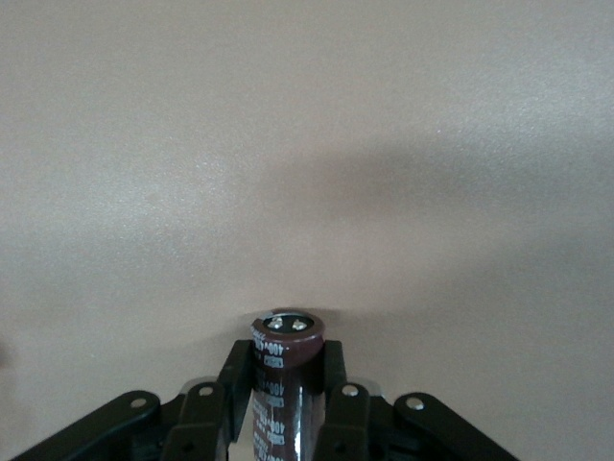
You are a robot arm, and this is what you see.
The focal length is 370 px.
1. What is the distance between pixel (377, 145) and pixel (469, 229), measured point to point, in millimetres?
55
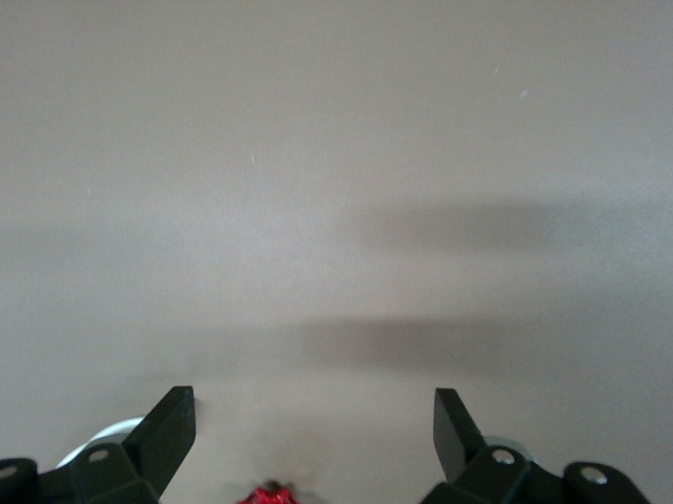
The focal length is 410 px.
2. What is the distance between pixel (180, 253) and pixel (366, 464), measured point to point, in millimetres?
194
